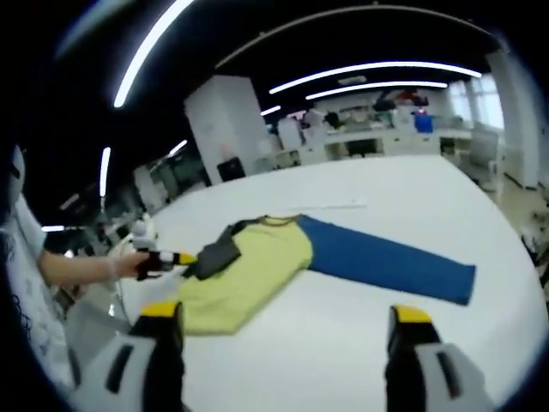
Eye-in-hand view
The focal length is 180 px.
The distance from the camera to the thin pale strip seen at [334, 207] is 51.6 cm.
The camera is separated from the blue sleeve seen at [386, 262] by 27.5 cm.
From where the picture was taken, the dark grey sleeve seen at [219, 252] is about 44.5 cm away.
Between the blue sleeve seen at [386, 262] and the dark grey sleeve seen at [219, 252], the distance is 38.8 cm.
